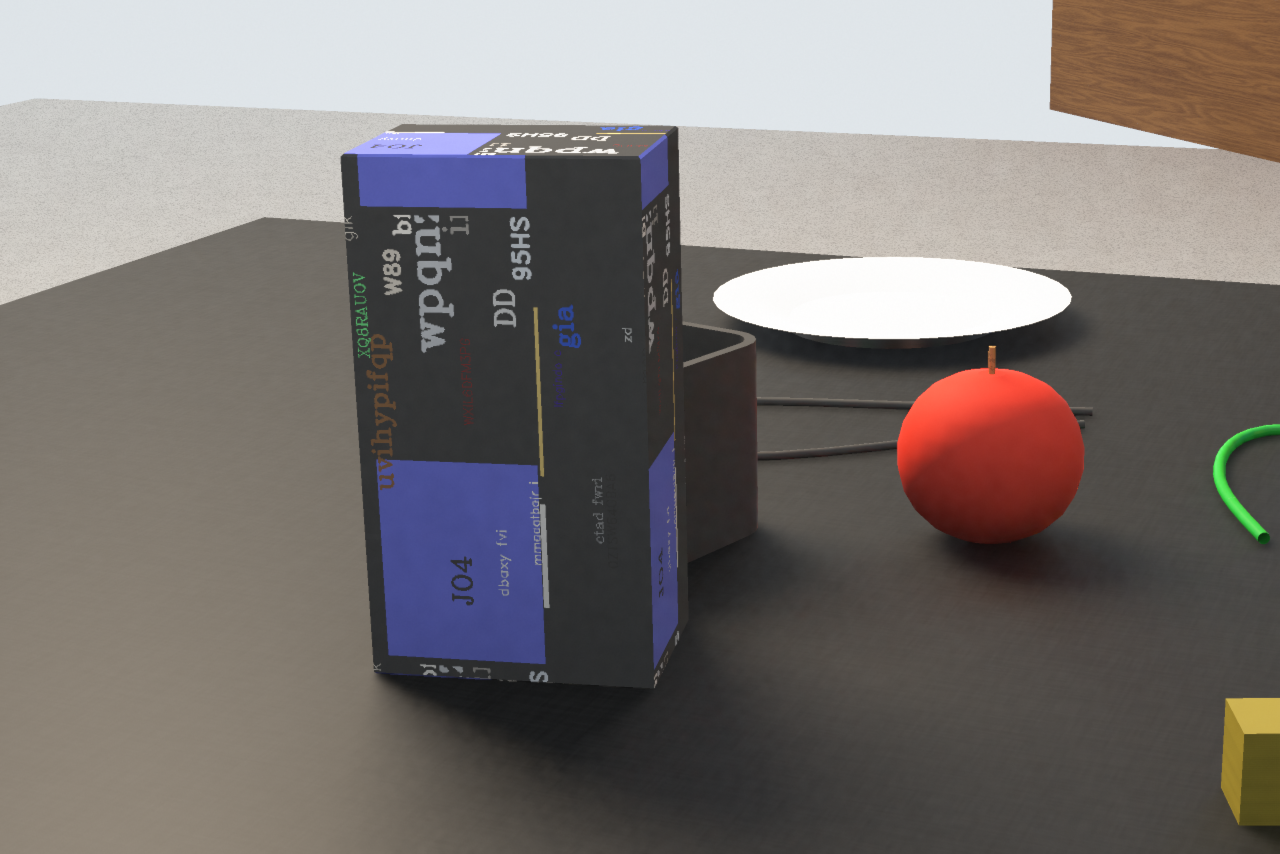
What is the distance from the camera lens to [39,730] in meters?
0.68

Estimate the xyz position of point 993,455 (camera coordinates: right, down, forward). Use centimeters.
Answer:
(12.6, 1.0, 78.1)

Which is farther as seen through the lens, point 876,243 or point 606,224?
point 876,243

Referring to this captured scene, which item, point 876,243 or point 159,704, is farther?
point 876,243

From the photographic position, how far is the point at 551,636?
0.69 m

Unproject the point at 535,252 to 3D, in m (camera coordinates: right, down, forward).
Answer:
(-0.031, -0.052, 0.659)

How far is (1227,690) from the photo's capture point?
0.68 metres

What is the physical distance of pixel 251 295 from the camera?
4.081 feet

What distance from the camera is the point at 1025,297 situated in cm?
114.3

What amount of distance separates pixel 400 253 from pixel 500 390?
52 millimetres

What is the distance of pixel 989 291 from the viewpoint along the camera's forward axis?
1169mm

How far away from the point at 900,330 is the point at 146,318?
0.41m

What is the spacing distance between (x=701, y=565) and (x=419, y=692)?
0.471 feet

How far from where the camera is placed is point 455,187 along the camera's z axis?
25.93 inches

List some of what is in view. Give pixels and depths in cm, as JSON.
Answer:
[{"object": "box", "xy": [520, 399], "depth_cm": 67.4}]

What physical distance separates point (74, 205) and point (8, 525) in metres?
4.39

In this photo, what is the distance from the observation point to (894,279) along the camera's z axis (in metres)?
1.20
